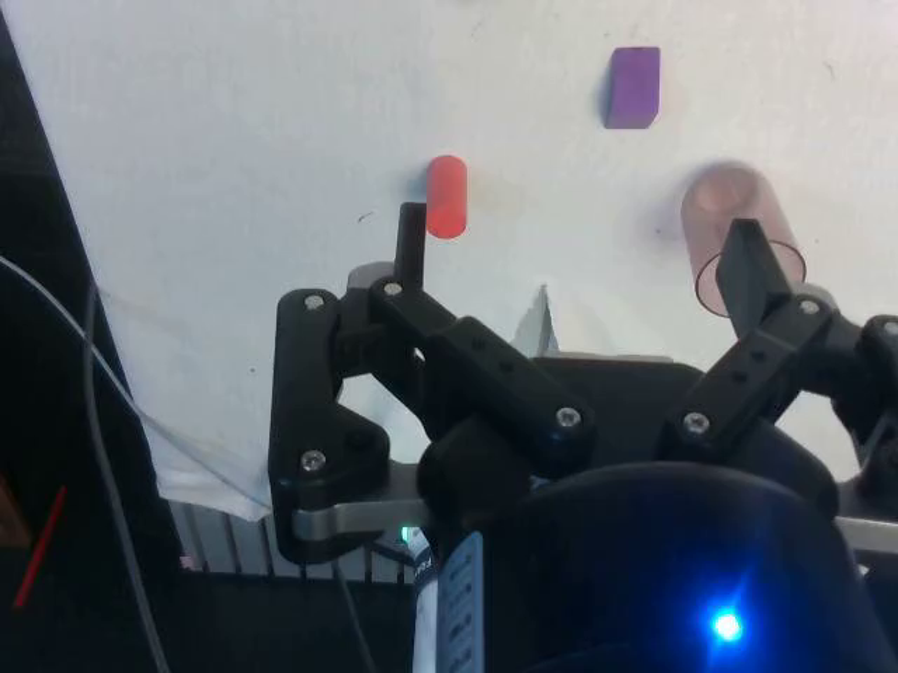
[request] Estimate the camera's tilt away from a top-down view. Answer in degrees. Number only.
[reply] 45
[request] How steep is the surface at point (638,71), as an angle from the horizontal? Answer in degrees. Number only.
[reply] 44
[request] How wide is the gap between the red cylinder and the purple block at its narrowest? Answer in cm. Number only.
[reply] 9.9
